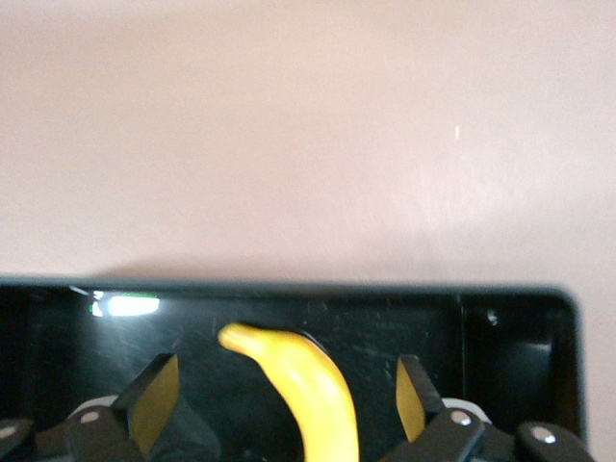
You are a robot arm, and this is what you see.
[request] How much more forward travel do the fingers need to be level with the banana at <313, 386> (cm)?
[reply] About 5.6 cm.
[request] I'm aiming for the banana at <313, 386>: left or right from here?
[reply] The banana at <313, 386>? right.
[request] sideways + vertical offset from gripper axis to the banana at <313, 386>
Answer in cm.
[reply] Shift 1.2 cm to the right and 3.3 cm down.
